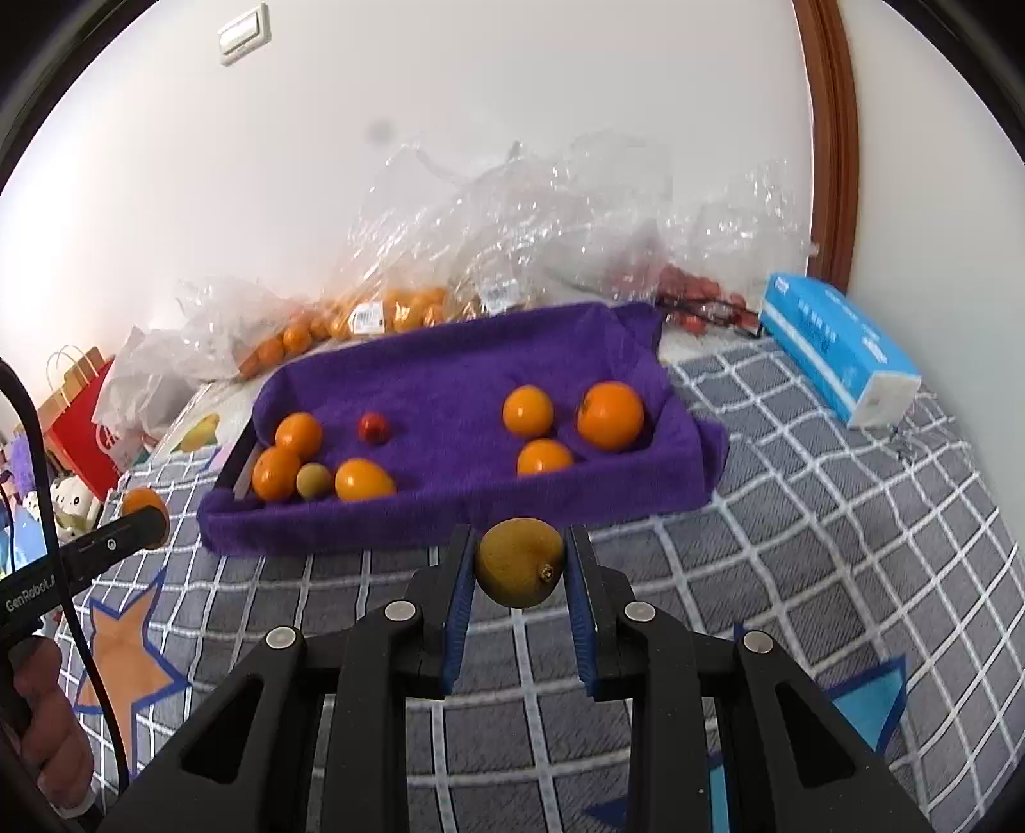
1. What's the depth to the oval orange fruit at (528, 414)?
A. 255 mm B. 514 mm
A
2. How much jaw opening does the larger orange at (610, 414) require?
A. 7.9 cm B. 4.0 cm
B
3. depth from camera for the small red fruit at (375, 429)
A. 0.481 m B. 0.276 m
B
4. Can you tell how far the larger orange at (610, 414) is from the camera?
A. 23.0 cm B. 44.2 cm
A
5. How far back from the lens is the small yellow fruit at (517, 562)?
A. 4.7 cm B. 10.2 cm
B
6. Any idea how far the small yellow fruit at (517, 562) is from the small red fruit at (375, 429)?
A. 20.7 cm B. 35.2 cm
A
